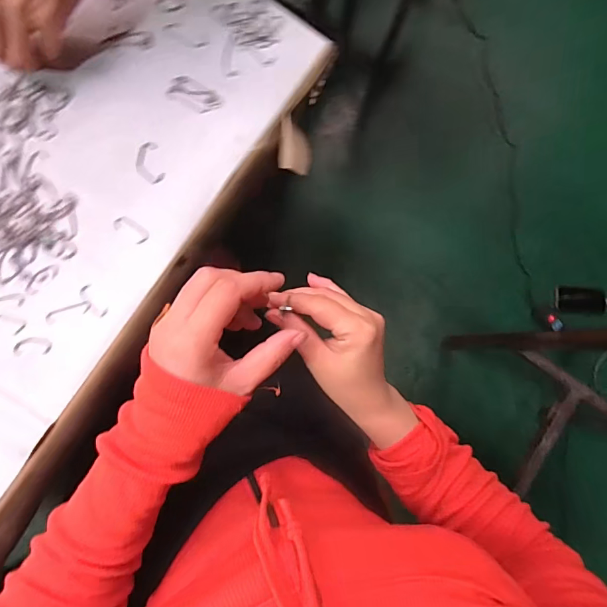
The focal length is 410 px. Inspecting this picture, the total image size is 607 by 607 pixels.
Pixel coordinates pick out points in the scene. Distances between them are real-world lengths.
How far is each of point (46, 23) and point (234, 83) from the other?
16.4 centimetres

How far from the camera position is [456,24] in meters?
1.27

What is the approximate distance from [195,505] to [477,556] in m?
0.23

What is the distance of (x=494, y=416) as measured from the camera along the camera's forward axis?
1214mm

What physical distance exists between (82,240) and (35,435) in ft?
0.61

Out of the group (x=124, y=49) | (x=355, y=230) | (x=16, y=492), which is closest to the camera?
(x=16, y=492)

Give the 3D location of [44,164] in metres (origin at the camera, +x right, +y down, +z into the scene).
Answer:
(-0.249, -0.134, 0.403)

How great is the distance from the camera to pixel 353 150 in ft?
3.98

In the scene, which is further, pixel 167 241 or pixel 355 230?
pixel 355 230

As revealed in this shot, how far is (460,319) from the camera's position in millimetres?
1231

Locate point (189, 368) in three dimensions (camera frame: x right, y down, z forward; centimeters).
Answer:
(-6.6, 3.8, 23.6)

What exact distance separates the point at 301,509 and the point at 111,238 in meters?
0.30

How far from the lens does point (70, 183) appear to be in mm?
404

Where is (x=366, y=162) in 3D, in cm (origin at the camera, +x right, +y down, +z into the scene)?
(18.5, -41.6, 122.8)

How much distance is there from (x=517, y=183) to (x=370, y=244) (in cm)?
48.5

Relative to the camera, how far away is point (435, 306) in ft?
4.05

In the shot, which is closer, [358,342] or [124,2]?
[358,342]

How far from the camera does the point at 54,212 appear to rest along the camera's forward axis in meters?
0.40

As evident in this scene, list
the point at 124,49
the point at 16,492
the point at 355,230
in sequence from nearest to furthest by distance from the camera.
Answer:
the point at 16,492 < the point at 124,49 < the point at 355,230

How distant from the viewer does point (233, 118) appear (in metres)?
0.43

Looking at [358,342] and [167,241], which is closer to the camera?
[358,342]

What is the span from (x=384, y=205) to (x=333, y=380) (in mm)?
1024

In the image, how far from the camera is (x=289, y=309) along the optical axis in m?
0.31
